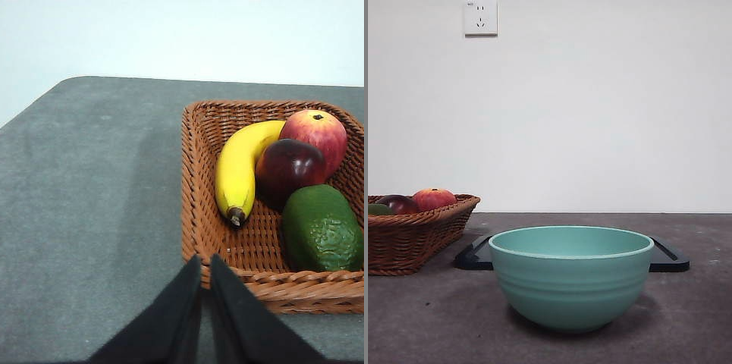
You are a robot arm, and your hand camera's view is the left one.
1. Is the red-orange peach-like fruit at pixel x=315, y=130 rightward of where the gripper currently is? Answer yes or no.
yes
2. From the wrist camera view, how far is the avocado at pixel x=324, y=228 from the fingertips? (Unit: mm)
137
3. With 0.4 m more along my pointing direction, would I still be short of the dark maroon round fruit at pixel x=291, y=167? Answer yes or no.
no
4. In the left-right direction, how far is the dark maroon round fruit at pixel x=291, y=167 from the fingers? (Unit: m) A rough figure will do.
right 0.07
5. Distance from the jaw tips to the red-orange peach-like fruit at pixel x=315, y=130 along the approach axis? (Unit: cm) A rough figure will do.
23
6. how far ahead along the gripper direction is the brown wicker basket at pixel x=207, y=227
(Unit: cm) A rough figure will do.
11
